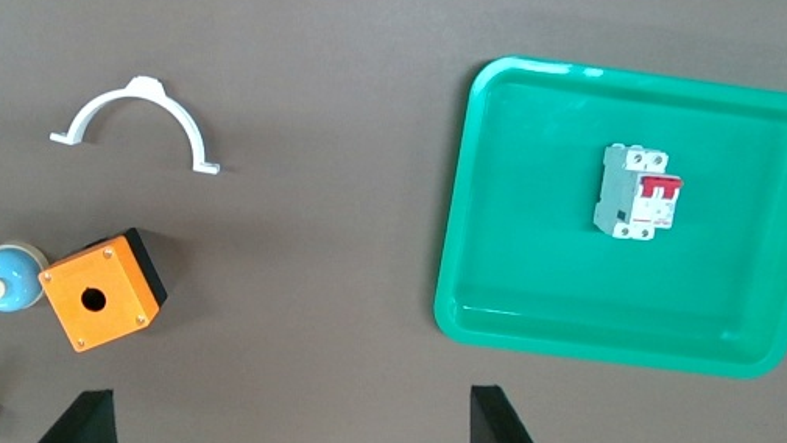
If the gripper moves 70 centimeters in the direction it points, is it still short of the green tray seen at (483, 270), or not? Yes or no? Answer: No
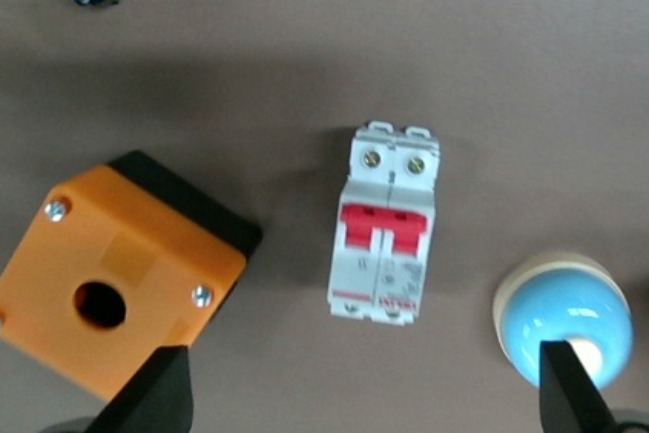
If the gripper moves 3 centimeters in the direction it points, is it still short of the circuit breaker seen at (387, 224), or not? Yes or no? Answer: Yes
